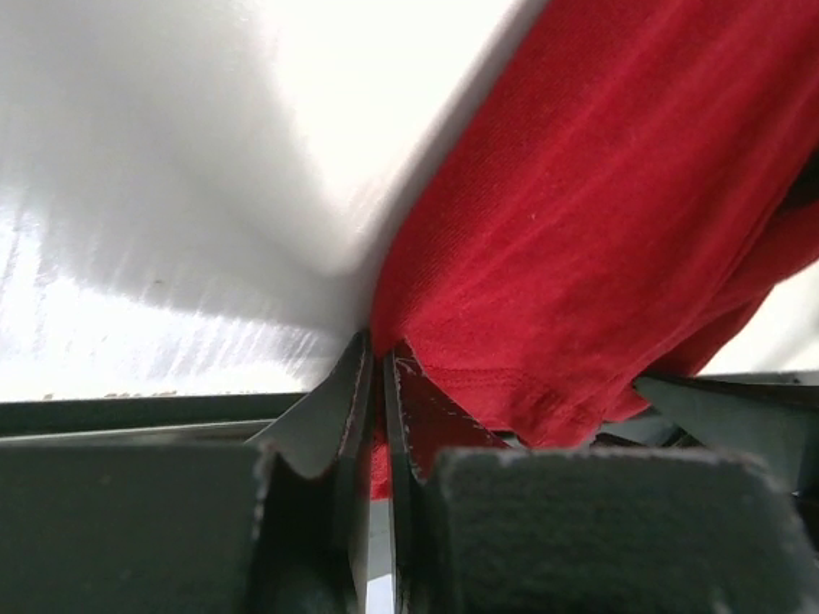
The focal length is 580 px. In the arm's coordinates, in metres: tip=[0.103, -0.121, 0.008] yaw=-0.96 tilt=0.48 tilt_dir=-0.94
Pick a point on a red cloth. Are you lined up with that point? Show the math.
Red cloth: at (598, 234)
Where the gripper would land: (358, 324)
Error right in the image ≈ 0.079 m
Error up in the image ≈ 0.000 m
Image right, in the arm's axes = (cos(yaw), sin(yaw)) = (cos(-0.96), sin(-0.96)) = (0.574, -0.819)
Image up, in the arm's axes = (-sin(yaw), cos(yaw)) = (0.819, 0.574)
Move = error right × image right + error up × image up = 0.079 × (0.574, -0.819) + 0.000 × (0.819, 0.574) = (0.045, -0.065) m
Goal = tip + move = (0.103, -0.121) + (0.045, -0.065) = (0.148, -0.186) m
Length of the move = √(0.045² + (-0.065)²) = 0.079 m
Lined up (within 0.02 m)? 0.079 ≥ 0.02, so no
